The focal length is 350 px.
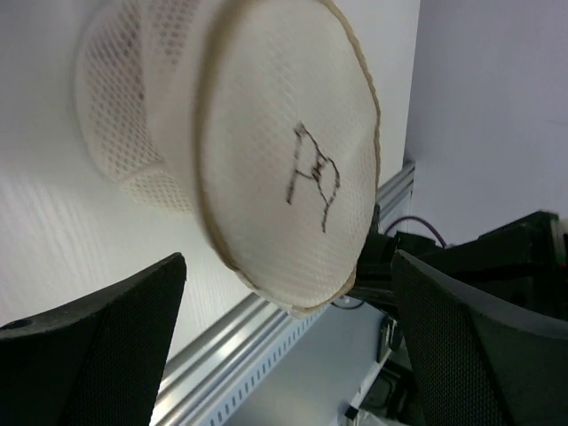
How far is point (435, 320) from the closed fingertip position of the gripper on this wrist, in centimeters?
6.6

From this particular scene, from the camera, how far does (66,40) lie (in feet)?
0.606

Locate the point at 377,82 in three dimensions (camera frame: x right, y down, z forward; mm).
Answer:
(132, -197, 514)

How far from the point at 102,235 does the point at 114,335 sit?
0.161 metres

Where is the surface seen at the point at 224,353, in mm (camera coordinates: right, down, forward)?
(-70, 150, 373)

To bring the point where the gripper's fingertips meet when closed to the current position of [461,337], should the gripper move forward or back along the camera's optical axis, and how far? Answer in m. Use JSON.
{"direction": "back", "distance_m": 0.062}

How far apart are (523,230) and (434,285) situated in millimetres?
110

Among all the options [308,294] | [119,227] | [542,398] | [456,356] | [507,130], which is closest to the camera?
[542,398]

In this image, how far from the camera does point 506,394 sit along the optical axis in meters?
0.069

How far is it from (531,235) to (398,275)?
9.0cm

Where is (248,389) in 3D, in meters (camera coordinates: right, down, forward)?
(-0.051, 0.218, 0.431)

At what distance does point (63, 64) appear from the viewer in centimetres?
18.7

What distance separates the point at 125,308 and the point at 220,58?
0.088 metres

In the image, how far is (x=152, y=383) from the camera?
0.368ft

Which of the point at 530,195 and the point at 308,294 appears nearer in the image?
the point at 308,294

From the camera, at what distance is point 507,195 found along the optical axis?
0.682 m

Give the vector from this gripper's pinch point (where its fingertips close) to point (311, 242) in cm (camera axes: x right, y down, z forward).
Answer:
(1.3, -0.4, 2.6)

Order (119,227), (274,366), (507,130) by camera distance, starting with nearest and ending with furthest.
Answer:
(119,227)
(274,366)
(507,130)

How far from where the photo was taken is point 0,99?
16.9 centimetres

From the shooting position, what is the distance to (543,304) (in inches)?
6.46

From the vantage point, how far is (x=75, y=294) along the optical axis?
22.4 centimetres

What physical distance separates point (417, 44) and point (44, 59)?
2.087ft

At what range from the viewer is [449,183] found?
0.736 meters

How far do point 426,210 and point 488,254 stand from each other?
25.27 inches

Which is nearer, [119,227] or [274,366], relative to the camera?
[119,227]

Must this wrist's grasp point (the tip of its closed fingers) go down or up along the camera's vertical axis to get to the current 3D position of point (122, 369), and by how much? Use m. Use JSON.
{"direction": "down", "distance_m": 0.023}

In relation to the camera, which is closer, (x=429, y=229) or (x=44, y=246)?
(x=44, y=246)
